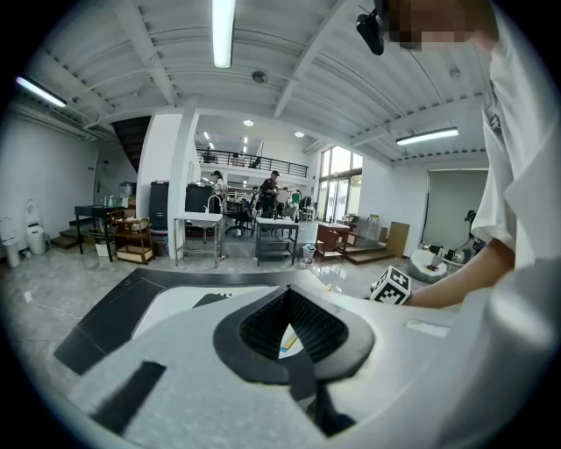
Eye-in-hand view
(1) How far from the camera would you say the spot at pixel (231, 213) is (feet)? A rough figure will do. Number only.
Solution: 10
(2) Not the pixel distance, the real one: how far is the spot at pixel (251, 260) from the spot at pixel (357, 136) (feet)? A rough figure will do. Number only.
Solution: 12
(3) which of the spot at pixel (329, 132) and the spot at pixel (375, 290) does the camera see from farther away
Solution: spot at pixel (329, 132)
(4) Which object, the spot at pixel (251, 260) or the spot at pixel (183, 215), has more distance to the camera?
Solution: spot at pixel (251, 260)
(5) Please tell me whether the spot at pixel (357, 136) or the spot at pixel (244, 266) is farther from the camera.
Solution: spot at pixel (357, 136)
